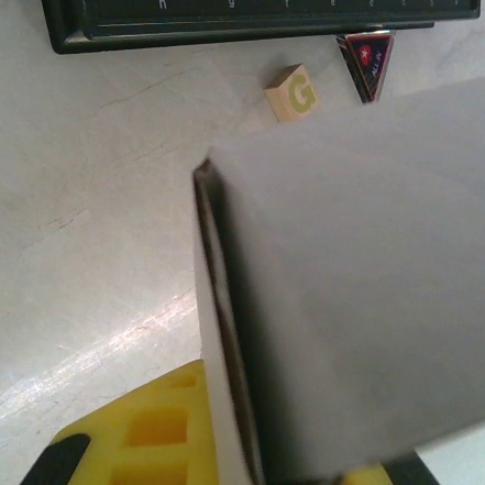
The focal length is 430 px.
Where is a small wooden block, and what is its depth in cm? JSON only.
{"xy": [290, 94], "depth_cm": 28.1}
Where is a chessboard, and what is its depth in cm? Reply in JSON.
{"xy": [110, 1], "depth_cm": 17.3}
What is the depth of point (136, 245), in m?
0.244
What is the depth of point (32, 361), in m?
0.217
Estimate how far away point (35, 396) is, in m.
0.220
